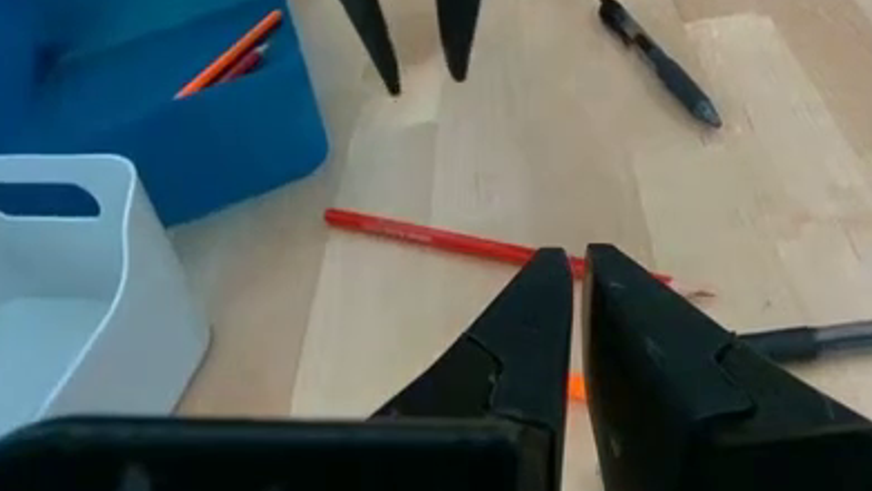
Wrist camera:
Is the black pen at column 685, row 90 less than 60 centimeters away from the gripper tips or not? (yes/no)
yes
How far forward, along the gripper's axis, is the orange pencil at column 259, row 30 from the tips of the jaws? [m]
It's 0.376 meters.
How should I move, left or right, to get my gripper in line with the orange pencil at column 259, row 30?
My answer: left.
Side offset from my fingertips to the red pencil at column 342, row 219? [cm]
For the red pencil at column 342, row 219: 8.7 centimeters left.
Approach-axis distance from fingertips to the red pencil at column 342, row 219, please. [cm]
20.2 centimeters forward.
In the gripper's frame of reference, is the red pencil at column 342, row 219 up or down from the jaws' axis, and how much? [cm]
Shift 8.6 centimeters down.
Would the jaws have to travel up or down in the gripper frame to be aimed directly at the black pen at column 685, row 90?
It's down.
